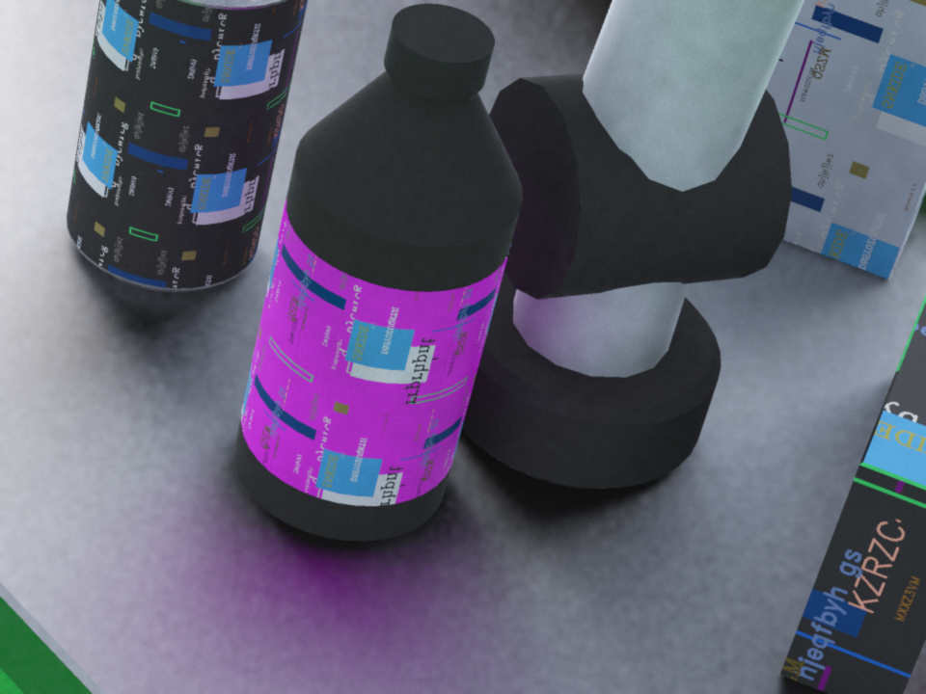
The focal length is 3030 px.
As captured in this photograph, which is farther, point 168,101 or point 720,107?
point 168,101

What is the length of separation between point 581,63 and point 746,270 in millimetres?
243

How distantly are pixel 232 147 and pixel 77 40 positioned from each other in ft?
0.541

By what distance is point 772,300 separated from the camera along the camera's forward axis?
1.087 meters

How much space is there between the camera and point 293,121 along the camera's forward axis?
3.649 ft

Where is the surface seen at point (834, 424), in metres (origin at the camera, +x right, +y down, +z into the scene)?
(0.128, 0.027, 1.037)

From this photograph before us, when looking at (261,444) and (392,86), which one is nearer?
(392,86)

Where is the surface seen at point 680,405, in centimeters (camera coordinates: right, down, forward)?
(7.0, 1.9, 97.4)

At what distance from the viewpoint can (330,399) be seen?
2.979ft

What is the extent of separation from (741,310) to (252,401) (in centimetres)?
21.9

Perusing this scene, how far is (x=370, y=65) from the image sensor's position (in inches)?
45.36

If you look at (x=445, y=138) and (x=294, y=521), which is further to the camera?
(x=294, y=521)

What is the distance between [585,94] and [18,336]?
205 millimetres

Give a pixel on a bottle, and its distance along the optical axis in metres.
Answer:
[381, 290], 0.880 metres

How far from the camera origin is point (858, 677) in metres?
0.923

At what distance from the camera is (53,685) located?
2.910 feet

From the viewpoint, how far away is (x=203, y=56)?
95.5 cm

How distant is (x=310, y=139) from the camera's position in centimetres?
89.1
